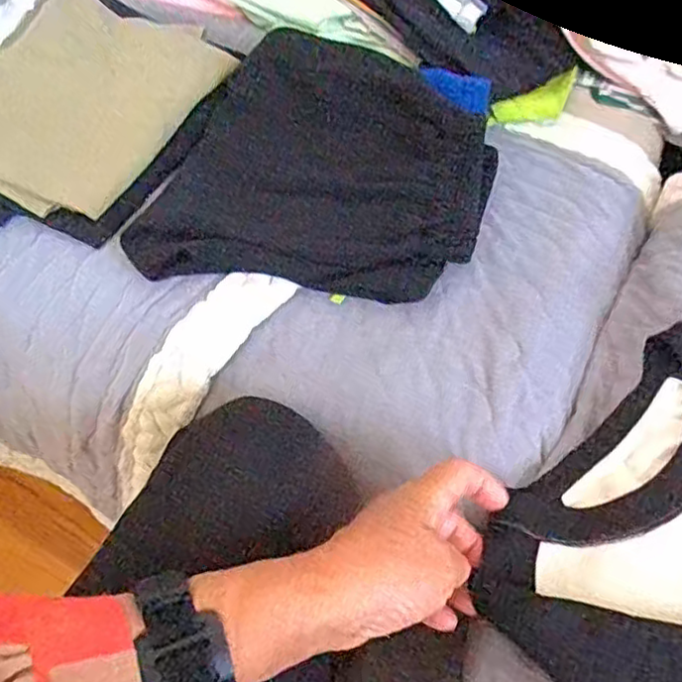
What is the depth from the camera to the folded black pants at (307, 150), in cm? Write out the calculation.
Edges: (124, 231), (479, 231)
True span parallel to the image plane ≈ 26.6 cm
Span in the image = 479 − 124 = 355 px
Focal length ≈ 660 px
Distance from the camera = focal length × true span ÷ span in the image = 660 × 26.6 ÷ 355 = 49.5 cm
